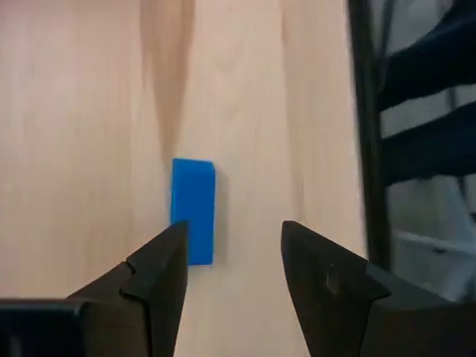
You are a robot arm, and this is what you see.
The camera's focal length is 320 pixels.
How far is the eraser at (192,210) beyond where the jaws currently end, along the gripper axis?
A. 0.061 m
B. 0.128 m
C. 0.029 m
C
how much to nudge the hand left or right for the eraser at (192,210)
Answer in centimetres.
1.8 cm left
